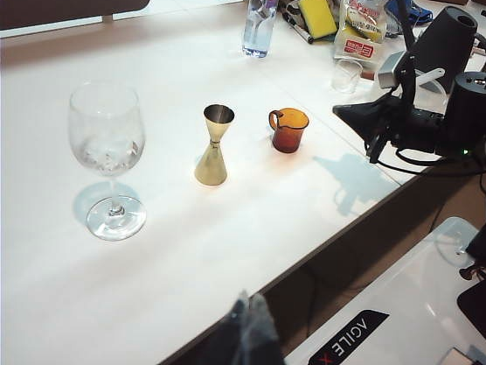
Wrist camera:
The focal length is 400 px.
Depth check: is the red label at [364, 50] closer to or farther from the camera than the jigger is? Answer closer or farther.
farther
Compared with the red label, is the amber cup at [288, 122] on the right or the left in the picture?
left
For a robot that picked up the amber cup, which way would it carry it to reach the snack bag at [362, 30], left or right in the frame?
right
